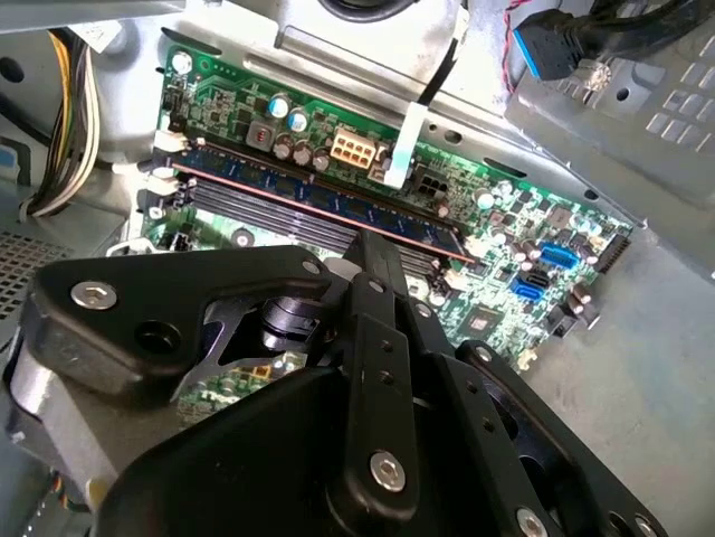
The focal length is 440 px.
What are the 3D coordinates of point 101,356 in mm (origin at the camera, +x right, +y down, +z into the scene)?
(-37, 13, 63)

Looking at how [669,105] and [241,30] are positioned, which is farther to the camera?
[241,30]

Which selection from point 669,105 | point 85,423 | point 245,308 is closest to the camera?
point 85,423

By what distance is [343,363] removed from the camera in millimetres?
89

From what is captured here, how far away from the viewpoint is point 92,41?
158 mm

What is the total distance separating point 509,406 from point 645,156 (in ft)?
0.258

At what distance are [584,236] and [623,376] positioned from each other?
0.074 metres

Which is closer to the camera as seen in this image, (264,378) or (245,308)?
(245,308)

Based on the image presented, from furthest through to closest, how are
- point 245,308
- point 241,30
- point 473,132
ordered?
point 473,132
point 241,30
point 245,308

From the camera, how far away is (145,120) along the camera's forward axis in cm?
20.5

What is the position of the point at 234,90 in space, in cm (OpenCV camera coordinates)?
(-5.3, -7.7, 19.0)

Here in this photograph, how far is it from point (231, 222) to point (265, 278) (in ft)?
0.443

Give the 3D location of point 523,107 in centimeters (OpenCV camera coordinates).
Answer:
(7.4, -7.1, 19.5)

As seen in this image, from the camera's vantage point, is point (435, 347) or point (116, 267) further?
point (435, 347)

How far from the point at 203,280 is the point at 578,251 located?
21.5cm

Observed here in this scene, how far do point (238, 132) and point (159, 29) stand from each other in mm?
52

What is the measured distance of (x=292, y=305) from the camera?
0.105 meters

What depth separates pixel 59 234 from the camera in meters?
0.199

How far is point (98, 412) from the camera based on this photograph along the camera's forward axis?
64 millimetres

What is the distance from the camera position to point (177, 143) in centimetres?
18.5

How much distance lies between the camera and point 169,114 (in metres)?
0.191

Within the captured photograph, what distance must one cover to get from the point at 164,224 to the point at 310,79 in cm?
10.1

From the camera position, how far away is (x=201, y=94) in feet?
0.625
